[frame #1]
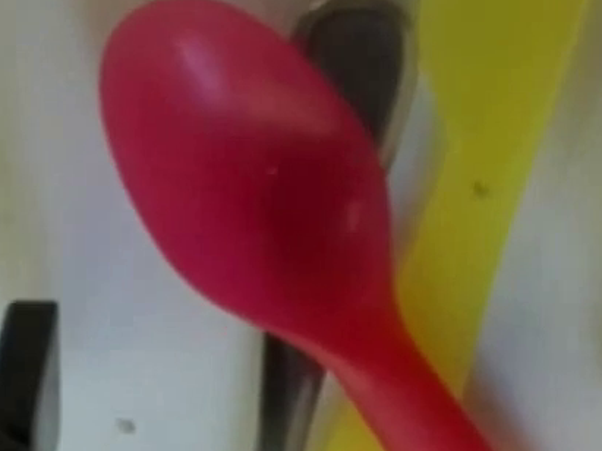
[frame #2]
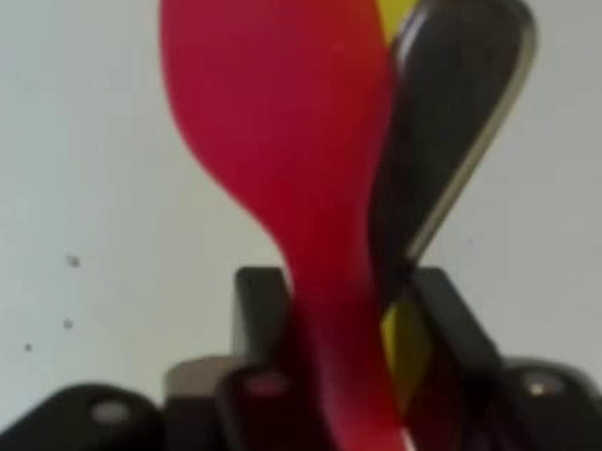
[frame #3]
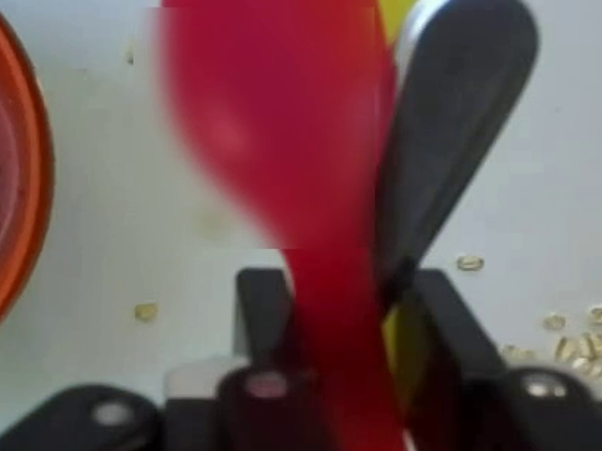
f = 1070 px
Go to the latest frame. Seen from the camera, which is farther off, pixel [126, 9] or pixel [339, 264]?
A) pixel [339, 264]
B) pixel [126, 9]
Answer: B
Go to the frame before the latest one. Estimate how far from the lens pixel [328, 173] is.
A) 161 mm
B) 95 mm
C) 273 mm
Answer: A
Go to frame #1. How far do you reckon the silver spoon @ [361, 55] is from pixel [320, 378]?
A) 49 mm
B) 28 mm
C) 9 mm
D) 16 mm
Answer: A
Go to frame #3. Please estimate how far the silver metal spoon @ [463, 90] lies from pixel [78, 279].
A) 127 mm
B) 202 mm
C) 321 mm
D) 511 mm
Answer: B
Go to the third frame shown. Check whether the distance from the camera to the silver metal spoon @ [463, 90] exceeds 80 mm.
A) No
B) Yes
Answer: B
